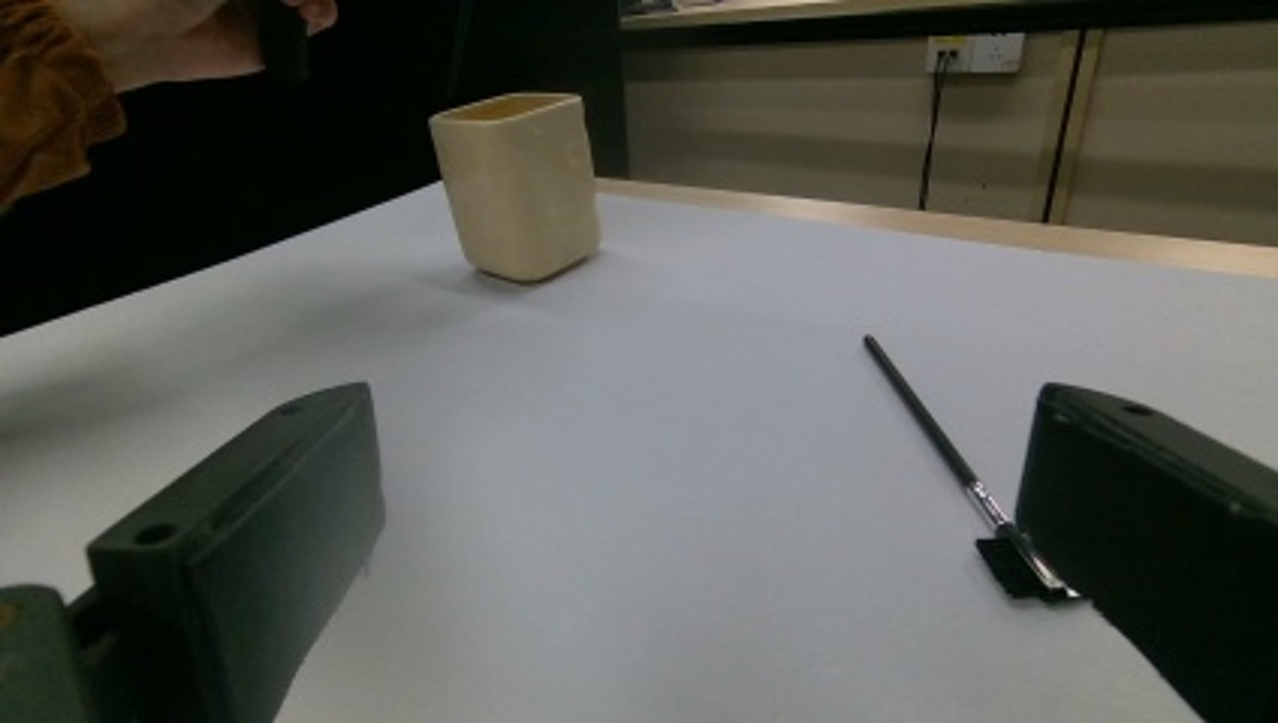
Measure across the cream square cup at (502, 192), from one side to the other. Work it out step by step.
Physical size ≈ 10.0 cm
Opposite edges: (449, 206), (593, 170)
Size in the image = sqrt((593 - 449)^2 + (206 - 170)^2) = 148 px
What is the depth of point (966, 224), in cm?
49.7
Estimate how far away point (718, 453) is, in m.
0.274
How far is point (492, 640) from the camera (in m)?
0.209
